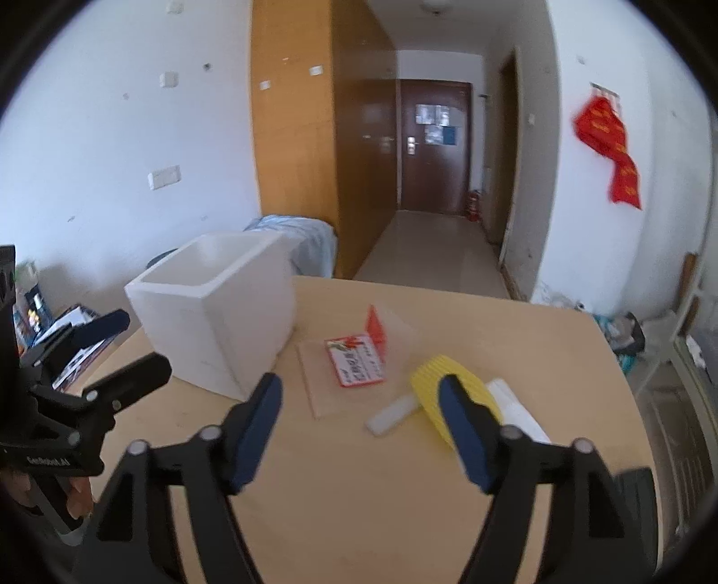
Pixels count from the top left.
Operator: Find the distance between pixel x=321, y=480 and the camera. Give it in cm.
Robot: Around 23.4cm
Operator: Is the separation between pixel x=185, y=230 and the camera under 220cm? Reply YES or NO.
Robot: YES
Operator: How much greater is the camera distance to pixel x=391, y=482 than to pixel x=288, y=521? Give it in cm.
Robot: Around 3.7cm
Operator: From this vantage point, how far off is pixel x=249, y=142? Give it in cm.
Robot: Around 149.2cm
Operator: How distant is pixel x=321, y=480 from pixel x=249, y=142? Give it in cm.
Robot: Around 191.3cm
